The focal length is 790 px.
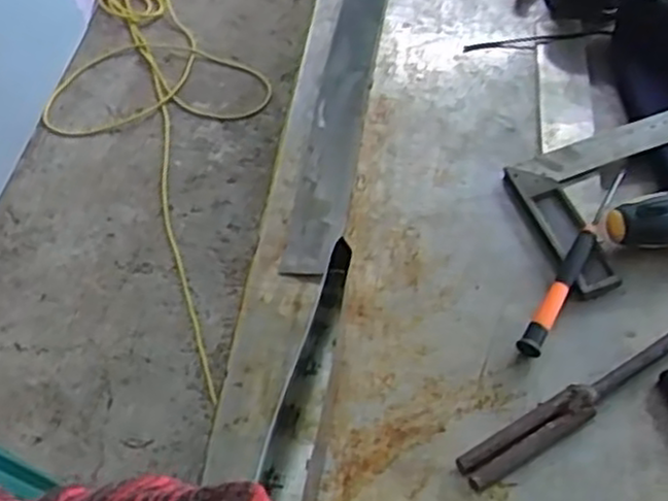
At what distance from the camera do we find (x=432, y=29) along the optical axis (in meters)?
0.658

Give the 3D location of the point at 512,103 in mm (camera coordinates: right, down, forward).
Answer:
(136, -112, 600)

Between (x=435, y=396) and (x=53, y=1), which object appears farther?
(x=53, y=1)

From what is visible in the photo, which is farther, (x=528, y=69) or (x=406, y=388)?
(x=528, y=69)

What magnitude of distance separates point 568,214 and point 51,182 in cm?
131.0

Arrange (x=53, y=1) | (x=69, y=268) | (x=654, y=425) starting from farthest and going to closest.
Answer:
(x=53, y=1) → (x=69, y=268) → (x=654, y=425)

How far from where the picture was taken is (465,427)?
446mm

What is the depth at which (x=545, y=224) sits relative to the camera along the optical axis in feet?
1.715

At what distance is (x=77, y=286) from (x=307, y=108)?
97.7 centimetres

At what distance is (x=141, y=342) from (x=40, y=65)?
2.069 ft

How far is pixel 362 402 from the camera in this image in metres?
0.457

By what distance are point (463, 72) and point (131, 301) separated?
94.9 cm

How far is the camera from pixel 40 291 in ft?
4.732

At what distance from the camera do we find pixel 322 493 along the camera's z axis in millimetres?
429

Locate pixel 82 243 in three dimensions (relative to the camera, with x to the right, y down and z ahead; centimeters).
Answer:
(-47.8, -1.3, 149.5)

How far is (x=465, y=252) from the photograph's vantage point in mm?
520

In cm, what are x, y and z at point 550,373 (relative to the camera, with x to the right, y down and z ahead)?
(12.7, 7.2, 46.4)

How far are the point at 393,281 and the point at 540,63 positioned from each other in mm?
238

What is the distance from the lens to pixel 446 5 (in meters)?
0.678

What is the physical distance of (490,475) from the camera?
0.425 metres

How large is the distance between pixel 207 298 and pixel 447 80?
2.883 feet

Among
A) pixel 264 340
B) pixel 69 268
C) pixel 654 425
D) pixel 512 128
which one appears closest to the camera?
pixel 654 425

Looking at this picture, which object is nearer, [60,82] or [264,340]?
[264,340]
